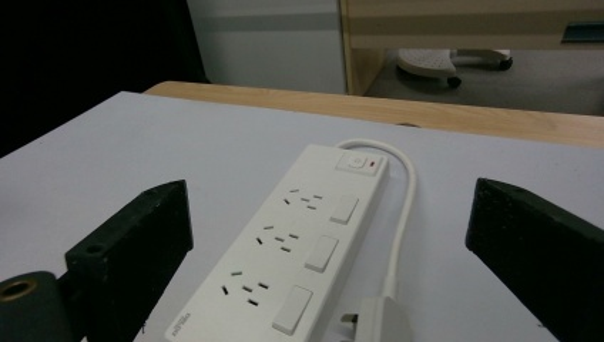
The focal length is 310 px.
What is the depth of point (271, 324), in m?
0.18
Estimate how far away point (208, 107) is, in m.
0.49
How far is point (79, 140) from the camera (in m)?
0.48
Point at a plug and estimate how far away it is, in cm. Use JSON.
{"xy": [381, 322], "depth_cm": 16.5}
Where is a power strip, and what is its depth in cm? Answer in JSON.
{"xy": [265, 297], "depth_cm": 20.0}
